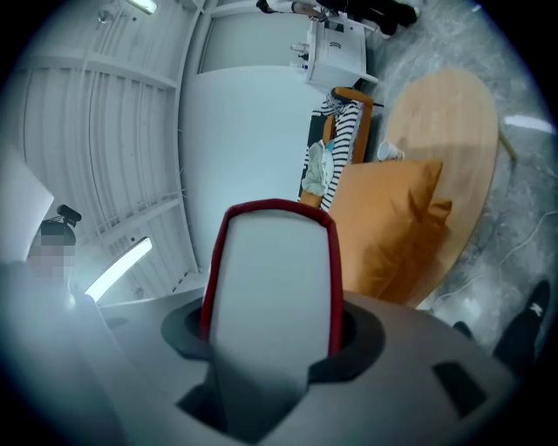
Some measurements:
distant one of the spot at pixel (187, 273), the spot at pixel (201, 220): The spot at pixel (187, 273)
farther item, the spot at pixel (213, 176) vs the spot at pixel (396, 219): The spot at pixel (213, 176)
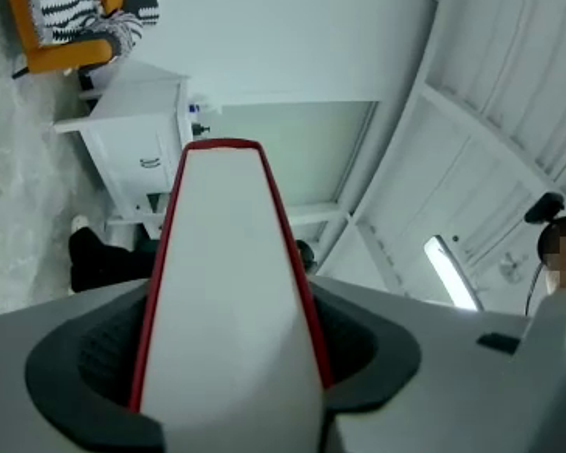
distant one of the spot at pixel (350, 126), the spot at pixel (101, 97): The spot at pixel (350, 126)
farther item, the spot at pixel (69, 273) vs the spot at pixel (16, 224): The spot at pixel (69, 273)
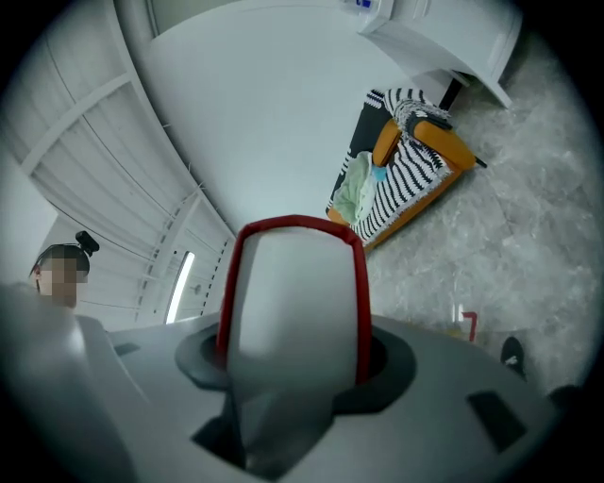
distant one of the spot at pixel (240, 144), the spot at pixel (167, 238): The spot at pixel (167, 238)
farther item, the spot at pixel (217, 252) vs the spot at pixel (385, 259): The spot at pixel (217, 252)
